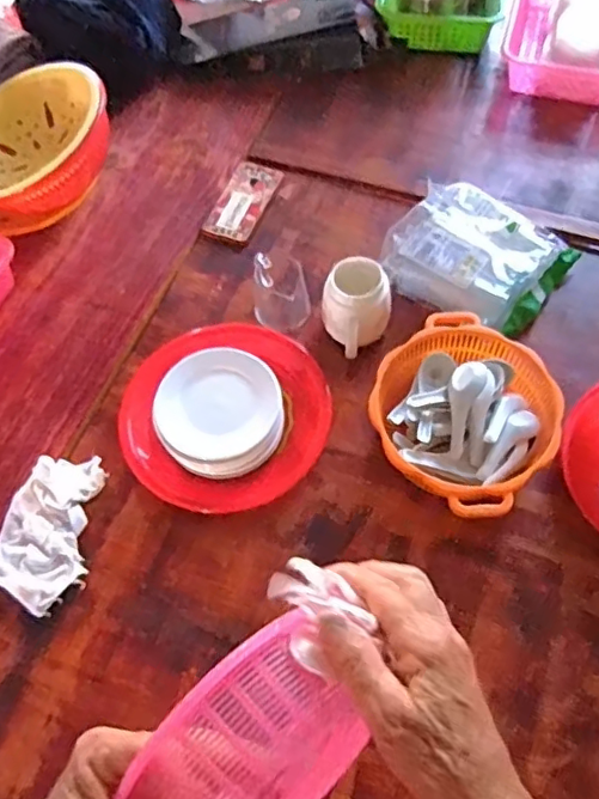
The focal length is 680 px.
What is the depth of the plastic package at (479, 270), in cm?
93.6
